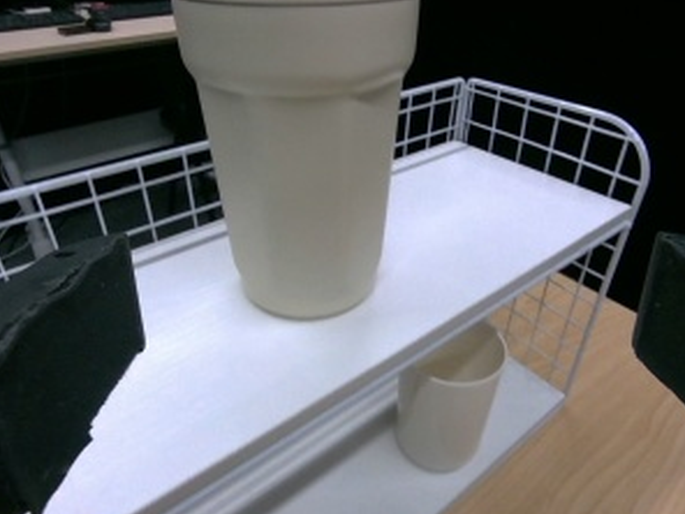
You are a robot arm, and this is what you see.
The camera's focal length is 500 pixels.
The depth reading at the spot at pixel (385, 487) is 36.3 centimeters.
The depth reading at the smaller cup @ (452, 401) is 31.8 centimeters.
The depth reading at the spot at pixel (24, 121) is 177.0 centimeters.
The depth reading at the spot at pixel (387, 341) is 24.3 centimeters.
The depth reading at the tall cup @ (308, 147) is 20.1 centimeters.
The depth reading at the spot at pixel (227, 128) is 20.6 centimeters.
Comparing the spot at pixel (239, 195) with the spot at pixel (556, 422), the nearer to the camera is the spot at pixel (239, 195).
